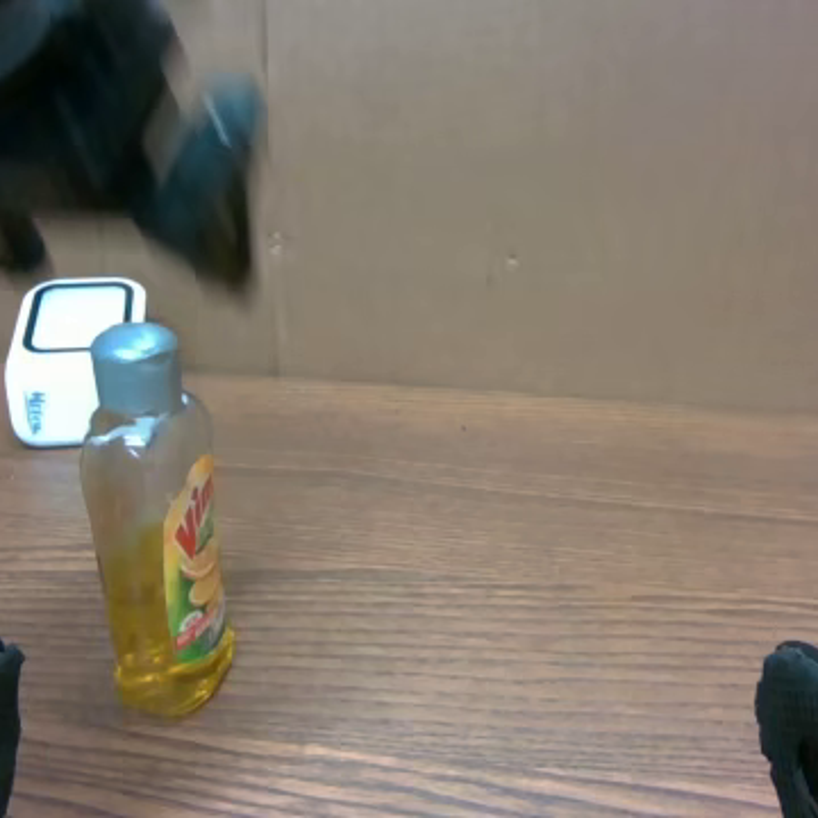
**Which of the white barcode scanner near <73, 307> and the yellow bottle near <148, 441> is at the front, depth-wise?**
the yellow bottle

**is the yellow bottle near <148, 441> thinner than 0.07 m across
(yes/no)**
yes

